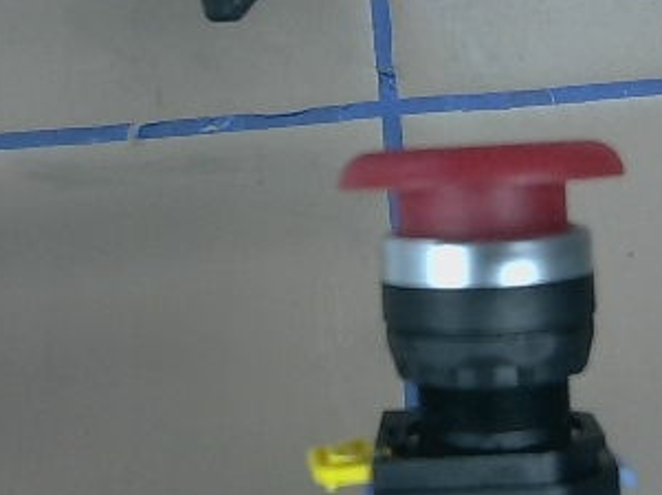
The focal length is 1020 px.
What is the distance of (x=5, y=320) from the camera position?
49.6 centimetres

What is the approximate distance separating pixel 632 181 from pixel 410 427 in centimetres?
39.1

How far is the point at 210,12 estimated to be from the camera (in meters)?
0.20

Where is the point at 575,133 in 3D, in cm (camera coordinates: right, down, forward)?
(12.5, -5.9, 51.2)

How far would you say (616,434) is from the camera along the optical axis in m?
0.45

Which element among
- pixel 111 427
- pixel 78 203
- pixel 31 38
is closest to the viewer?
pixel 111 427

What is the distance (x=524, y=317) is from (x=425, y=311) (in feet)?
0.04

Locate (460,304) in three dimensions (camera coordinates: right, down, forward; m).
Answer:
(0.016, 0.007, 0.124)

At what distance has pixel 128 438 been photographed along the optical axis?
1.537 feet

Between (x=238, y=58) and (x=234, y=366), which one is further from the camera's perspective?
(x=238, y=58)

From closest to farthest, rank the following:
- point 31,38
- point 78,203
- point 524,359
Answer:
1. point 524,359
2. point 78,203
3. point 31,38

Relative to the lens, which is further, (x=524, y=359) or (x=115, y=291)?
(x=115, y=291)

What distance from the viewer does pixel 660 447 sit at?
445 millimetres

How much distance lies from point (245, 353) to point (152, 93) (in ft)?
0.50

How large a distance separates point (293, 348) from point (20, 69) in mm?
218

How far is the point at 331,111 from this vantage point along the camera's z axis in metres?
0.53

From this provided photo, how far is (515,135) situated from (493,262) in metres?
0.40

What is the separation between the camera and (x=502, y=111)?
20.45 inches

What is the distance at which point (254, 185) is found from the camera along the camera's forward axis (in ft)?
1.69

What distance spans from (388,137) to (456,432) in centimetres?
39.7

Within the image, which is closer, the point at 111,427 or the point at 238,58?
the point at 111,427

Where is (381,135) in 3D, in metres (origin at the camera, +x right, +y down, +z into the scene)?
(0.026, -0.058, 0.520)

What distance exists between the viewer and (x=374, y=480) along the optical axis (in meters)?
0.13
